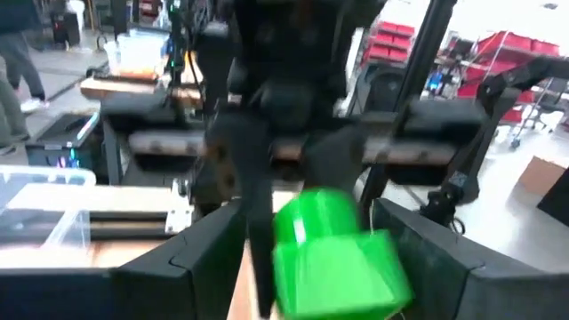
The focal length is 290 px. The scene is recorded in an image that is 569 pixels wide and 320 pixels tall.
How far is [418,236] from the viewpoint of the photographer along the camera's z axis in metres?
0.075

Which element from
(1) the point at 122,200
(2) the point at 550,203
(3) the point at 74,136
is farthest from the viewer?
(2) the point at 550,203

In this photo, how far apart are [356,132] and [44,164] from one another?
1853mm

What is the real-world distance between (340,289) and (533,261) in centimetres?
297.9

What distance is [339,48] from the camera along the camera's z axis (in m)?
0.132

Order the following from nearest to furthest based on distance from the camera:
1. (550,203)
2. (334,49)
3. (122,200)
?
(334,49) → (122,200) → (550,203)

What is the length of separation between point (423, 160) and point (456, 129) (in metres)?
0.023

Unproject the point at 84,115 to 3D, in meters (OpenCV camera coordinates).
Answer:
(-1.277, -0.300, 1.808)

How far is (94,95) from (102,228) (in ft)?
3.504

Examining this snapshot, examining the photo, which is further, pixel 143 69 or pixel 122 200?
pixel 143 69

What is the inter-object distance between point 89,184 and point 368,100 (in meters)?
1.831

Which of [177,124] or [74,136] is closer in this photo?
[177,124]

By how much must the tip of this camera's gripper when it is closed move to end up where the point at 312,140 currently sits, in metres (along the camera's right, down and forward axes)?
(0.002, -0.029, 0.024)

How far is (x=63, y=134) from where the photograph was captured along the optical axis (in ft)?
5.084

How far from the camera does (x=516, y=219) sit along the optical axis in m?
2.742

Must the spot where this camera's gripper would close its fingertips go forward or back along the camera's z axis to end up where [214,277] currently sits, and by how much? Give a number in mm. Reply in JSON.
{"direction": "back", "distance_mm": 39}

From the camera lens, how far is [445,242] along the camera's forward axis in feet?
0.231

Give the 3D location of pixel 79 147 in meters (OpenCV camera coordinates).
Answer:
(-1.077, -0.080, 1.486)

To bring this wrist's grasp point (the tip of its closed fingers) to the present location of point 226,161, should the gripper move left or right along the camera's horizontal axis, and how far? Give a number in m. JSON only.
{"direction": "left", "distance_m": 0.037}

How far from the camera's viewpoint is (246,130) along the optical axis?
0.128 metres

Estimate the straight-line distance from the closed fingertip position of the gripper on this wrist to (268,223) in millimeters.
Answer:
18

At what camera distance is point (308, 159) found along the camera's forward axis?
0.129 meters

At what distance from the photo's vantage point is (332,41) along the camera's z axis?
0.130m

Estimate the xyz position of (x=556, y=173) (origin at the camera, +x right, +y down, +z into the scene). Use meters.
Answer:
(2.877, 0.120, 3.040)

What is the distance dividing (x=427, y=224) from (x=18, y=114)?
3.129 m

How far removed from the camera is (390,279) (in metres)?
0.074

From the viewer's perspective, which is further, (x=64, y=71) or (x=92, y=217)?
(x=64, y=71)
